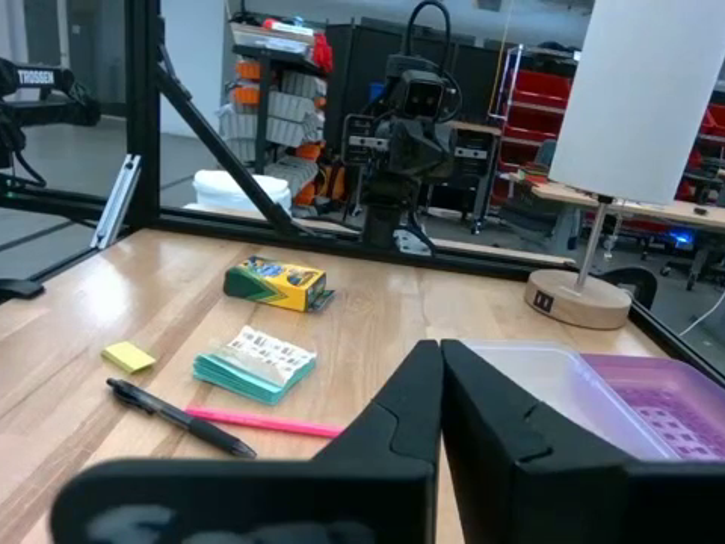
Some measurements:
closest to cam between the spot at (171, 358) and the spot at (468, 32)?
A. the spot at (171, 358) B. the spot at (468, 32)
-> A
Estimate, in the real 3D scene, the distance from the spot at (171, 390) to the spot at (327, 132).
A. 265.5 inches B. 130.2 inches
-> B
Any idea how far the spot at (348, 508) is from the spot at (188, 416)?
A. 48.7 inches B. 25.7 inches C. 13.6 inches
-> C
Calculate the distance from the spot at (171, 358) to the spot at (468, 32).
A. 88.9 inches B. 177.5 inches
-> B
